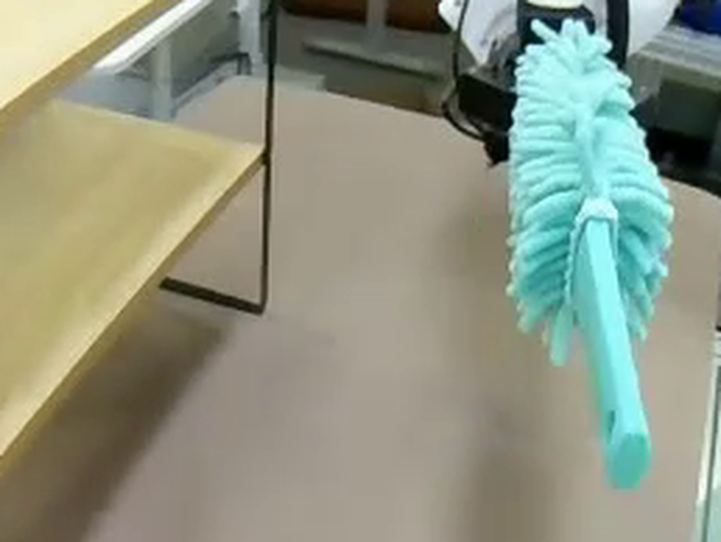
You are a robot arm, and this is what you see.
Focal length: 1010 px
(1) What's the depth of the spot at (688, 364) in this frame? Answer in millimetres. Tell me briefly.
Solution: The spot at (688, 364) sits 870 millimetres from the camera.
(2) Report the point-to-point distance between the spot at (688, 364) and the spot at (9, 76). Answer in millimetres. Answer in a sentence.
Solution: Taking depth into account, the spot at (688, 364) and the spot at (9, 76) are 638 millimetres apart.
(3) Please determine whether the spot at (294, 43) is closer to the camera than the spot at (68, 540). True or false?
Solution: false
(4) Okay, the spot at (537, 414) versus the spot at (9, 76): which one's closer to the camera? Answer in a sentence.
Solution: Of the spot at (537, 414) and the spot at (9, 76), the one in front from the camera's view is the spot at (9, 76).
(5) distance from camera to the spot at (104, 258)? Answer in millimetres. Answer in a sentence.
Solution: Relative to the camera, the spot at (104, 258) sits at a depth of 645 millimetres.
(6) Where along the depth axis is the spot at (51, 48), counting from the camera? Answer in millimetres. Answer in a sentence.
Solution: The spot at (51, 48) has a depth from the camera of 485 millimetres.
